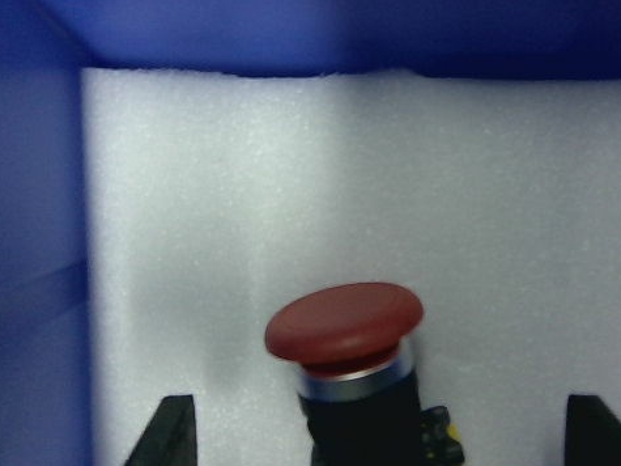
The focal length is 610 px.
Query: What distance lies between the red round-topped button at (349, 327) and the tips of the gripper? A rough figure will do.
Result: approx. 3 cm
